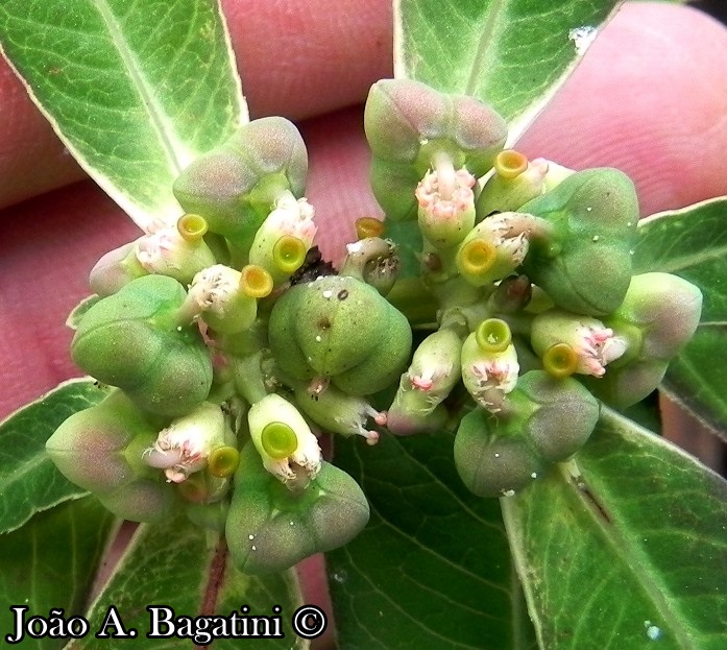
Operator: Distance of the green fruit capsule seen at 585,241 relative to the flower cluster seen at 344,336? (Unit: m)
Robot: 0.011m
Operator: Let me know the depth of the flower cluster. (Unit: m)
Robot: 0.053m
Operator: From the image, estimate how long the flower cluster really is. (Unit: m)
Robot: 0.028m
